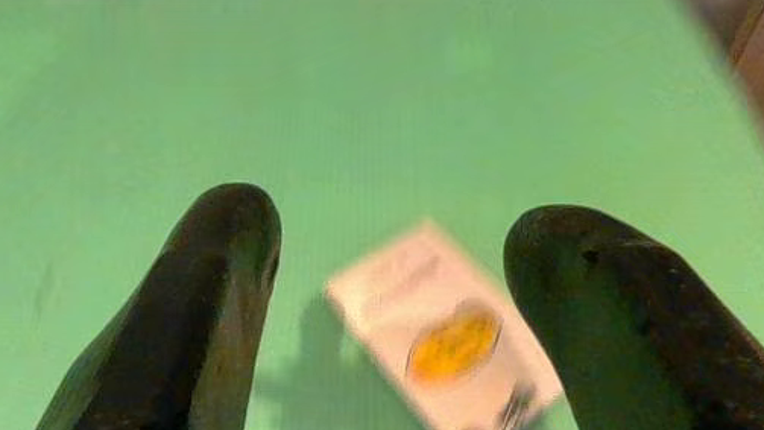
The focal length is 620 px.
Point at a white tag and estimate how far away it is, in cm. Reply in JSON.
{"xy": [439, 328], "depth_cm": 20.8}
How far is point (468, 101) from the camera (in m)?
0.295
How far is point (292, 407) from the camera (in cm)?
19.6
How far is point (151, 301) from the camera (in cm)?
6.7
